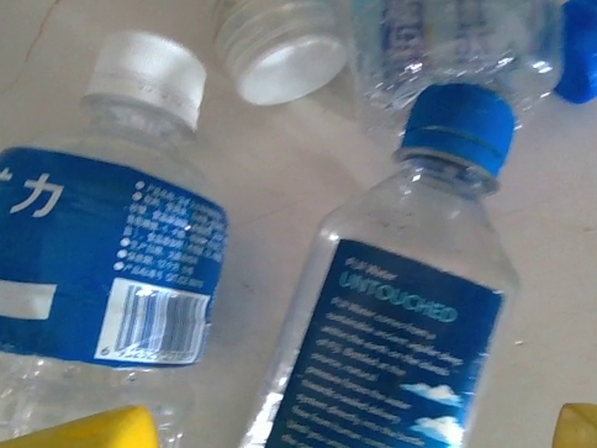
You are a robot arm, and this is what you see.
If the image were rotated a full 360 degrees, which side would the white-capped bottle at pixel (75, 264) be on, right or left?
left
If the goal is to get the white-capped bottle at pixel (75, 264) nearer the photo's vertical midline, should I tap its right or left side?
left
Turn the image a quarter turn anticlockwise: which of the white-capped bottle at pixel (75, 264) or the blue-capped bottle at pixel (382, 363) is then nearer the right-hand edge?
the blue-capped bottle
